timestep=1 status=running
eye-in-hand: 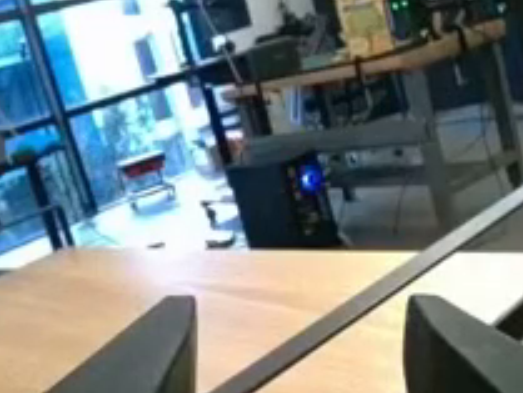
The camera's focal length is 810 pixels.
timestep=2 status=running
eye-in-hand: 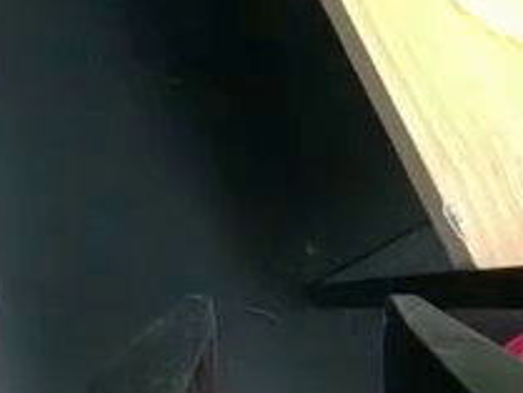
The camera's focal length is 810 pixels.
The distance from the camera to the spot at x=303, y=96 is 0.36 m.
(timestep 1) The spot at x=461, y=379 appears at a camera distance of 0.09 m.
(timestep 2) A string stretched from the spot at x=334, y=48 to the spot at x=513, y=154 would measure 0.17 m.
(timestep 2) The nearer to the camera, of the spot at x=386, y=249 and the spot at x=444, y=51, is the spot at x=444, y=51.
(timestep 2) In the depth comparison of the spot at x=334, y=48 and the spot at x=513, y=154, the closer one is the spot at x=513, y=154.
